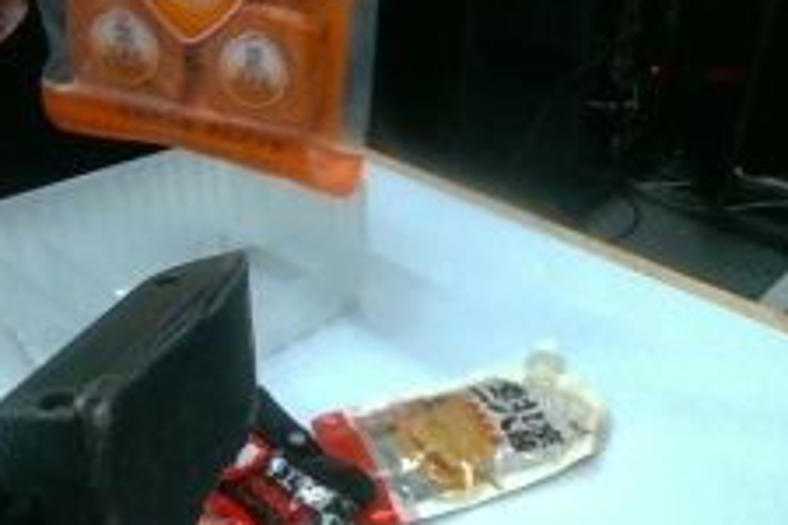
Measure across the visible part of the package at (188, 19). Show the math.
Actual size ≈ 16.9 cm
Edges: (43, 19), (372, 19)
Apparent size = 372 − 43 = 329 px
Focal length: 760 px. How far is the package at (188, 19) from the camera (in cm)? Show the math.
Depth = focal length × actual size / apparent size = 760 × 16.9 / 329 = 39.0 cm
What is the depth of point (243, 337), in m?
0.088
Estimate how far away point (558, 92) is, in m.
1.747
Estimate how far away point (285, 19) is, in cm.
36.1
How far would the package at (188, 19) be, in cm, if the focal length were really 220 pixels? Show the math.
Depth = focal length × actual size / apparent size = 220 × 16.9 / 329 = 11.3 cm
